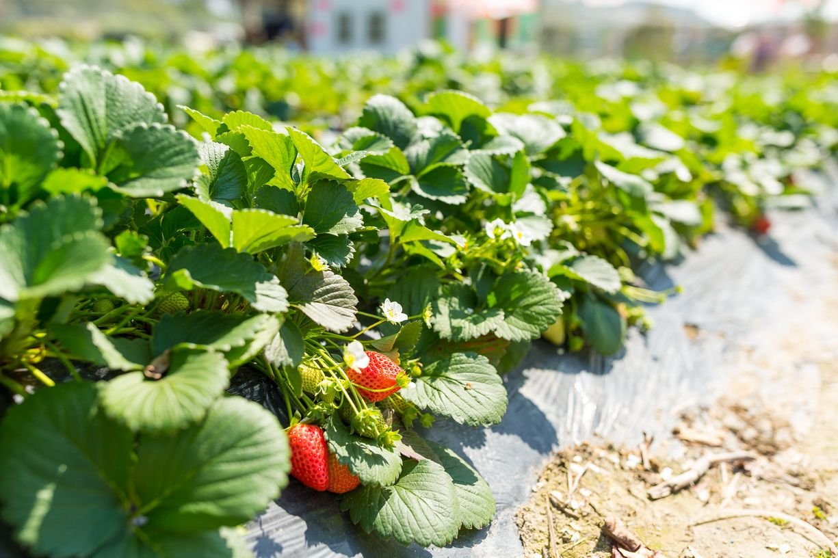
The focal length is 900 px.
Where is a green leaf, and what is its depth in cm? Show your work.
Position in the image: (213, 469)
Opposite edges: (141, 501), (283, 434)
Apparent size = √((283 − 141)² + (501 − 434)²) = 157 px
Physical size ≈ 6.6 cm
Distance = focal length × physical size ÷ apparent size = 900 × 6.6 ÷ 157 = 37.8 cm
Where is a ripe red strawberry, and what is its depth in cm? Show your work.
Position in the image: (309, 456)
Opposite edges: (302, 424), (317, 489)
Apparent size = √((317 − 302)² + (489 − 424)²) = 67 px
Physical size ≈ 3.5 cm
Distance = focal length × physical size ÷ apparent size = 900 × 3.5 ÷ 67 = 47.0 cm
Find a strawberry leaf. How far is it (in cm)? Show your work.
Position in the image: (168, 392)
Opposite edges: (108, 414), (227, 370)
Apparent size = √((227 − 108)² + (414 − 370)²) = 127 px
Physical size ≈ 5.3 cm
Distance = focal length × physical size ÷ apparent size = 900 × 5.3 ÷ 127 = 37.6 cm
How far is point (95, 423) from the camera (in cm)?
38.1
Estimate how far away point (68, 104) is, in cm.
42.0
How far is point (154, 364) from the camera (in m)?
0.405
